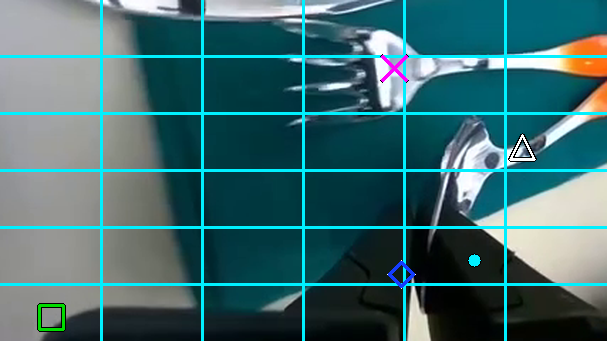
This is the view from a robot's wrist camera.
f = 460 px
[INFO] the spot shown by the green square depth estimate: 9.4cm
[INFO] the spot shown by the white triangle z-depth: 17.1cm
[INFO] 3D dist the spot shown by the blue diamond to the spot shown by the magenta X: 7.7cm
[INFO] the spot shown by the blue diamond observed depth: 7.0cm
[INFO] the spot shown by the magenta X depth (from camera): 13.1cm
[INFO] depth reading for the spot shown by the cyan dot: 7.2cm
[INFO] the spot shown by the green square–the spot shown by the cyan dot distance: 7.9cm
